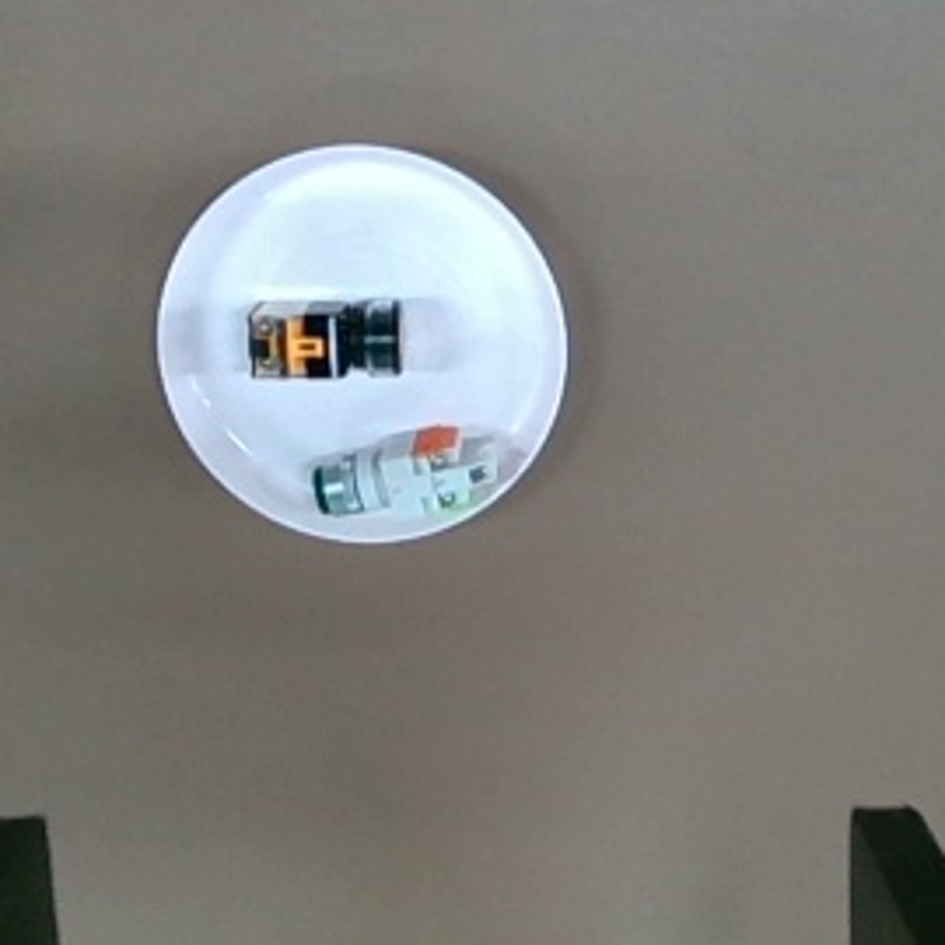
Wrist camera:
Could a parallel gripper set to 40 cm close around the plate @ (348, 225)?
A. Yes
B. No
A. Yes
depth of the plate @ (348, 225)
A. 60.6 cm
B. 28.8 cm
A. 60.6 cm
